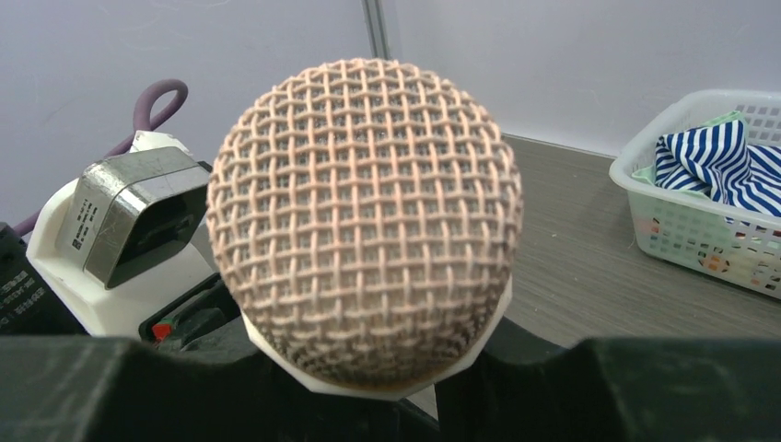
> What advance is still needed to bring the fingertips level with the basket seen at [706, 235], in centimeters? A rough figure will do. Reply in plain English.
For the fingertips to be even with the basket seen at [706, 235], the arm must advance 14 cm.
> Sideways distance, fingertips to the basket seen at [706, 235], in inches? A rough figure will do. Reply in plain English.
The left/right gap between the gripper fingers and the basket seen at [706, 235] measures 12 in right.
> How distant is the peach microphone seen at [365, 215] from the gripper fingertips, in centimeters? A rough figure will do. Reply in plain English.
The distance separating the peach microphone seen at [365, 215] from the fingertips is 9 cm.
